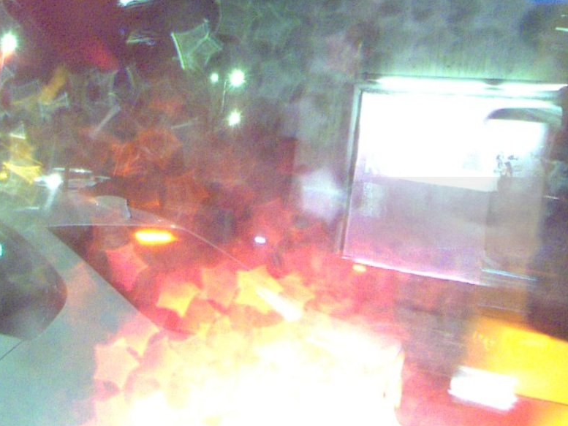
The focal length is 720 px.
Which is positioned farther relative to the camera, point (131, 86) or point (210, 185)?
point (131, 86)

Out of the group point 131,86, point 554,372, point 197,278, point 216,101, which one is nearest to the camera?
point 197,278

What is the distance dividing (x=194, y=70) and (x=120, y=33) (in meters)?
7.37

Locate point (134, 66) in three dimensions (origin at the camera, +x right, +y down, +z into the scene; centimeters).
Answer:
(-615, -583, 2896)

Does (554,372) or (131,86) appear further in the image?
(131,86)

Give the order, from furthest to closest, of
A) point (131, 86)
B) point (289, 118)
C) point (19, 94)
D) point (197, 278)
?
point (19, 94) → point (131, 86) → point (289, 118) → point (197, 278)

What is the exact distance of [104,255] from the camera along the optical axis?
2609 millimetres

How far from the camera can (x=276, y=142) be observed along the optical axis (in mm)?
17058

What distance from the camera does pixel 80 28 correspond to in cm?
2846

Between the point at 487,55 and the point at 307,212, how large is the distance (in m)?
3.48

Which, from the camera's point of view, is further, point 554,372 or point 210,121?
point 210,121

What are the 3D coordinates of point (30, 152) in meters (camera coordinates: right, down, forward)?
(-25.03, -5.78, 67.96)

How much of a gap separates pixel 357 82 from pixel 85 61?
18.7 meters

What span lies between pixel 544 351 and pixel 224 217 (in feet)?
27.2

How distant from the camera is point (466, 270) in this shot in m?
10.8

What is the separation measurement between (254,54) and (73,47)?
11.9m

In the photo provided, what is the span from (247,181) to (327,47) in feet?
15.8

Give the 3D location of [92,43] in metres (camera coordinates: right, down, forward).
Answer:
(-7.51, -6.42, 27.34)

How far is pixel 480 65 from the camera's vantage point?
10.8 meters

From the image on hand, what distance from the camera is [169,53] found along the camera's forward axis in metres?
37.5

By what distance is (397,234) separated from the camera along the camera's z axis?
11.0 m

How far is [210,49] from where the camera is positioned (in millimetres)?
36944

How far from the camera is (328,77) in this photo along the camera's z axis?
11.5 meters
